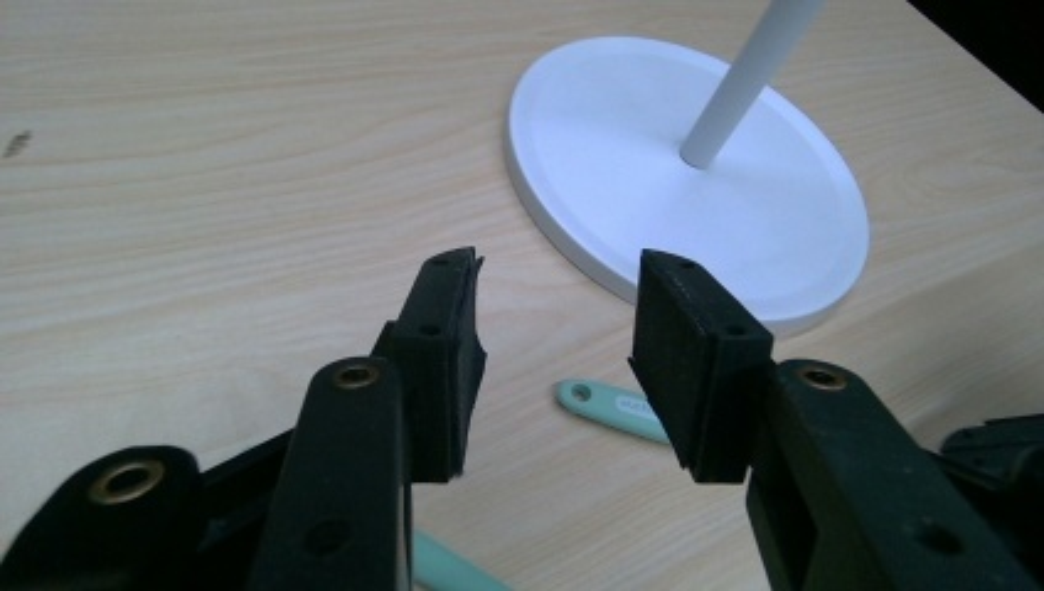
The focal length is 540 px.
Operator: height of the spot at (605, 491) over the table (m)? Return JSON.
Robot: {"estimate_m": 0.000}
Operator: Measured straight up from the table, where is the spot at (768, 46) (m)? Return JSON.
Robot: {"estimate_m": 0.080}
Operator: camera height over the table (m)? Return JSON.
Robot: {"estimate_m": 0.191}
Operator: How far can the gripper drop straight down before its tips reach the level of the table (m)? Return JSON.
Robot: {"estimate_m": 0.101}
